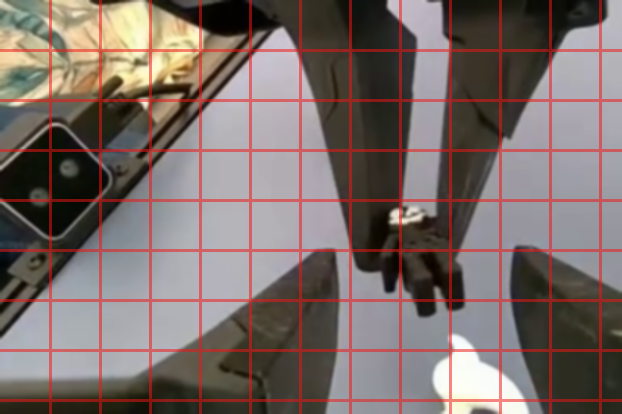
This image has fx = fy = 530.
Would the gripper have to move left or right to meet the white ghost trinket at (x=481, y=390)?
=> right
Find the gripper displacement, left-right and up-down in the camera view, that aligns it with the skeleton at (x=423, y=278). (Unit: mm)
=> left: 1 millimetre; up: 2 millimetres
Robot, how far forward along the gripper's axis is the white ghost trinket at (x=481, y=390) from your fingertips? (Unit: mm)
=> 34 millimetres
